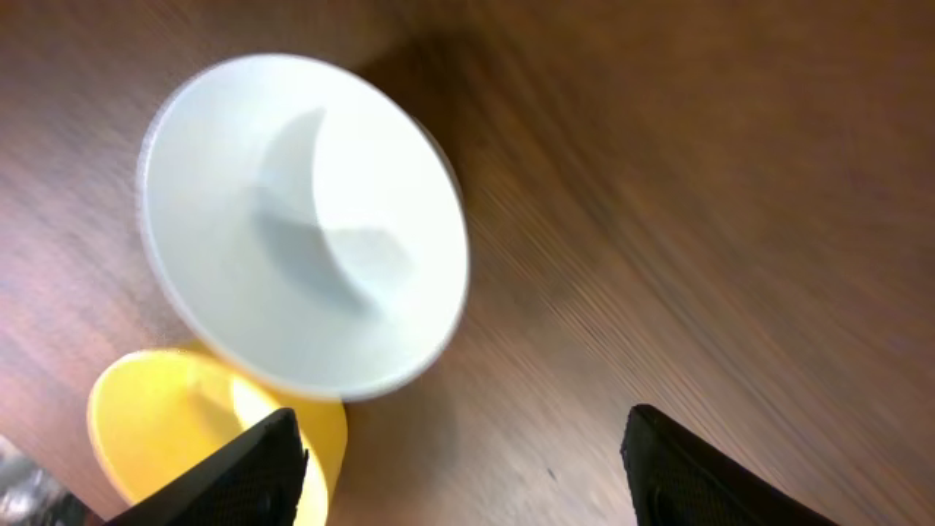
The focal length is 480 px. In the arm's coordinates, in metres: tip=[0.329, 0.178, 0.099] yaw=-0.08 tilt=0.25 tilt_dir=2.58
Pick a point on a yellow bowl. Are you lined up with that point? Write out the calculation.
Yellow bowl: at (173, 403)
Spot straight below the gripper: (524, 259)
Error right in the image ≈ -0.186 m
Error up in the image ≈ -0.095 m
Image right, in the arm's axes = (cos(yaw), sin(yaw)) = (cos(-0.08), sin(-0.08)) = (0.997, -0.080)
Image up, in the arm's axes = (-sin(yaw), cos(yaw)) = (0.080, 0.997)
Move = error right × image right + error up × image up = -0.186 × (0.997, -0.080) + (-0.095) × (0.080, 0.997) = (-0.193, -0.080) m
Target = tip + move = (0.329, 0.178) + (-0.193, -0.080) = (0.136, 0.098) m
Length of the move = √((-0.193)² + (-0.080)²) = 0.209 m
Lined up (within 0.02 m)? 0.209 ≥ 0.02, so no
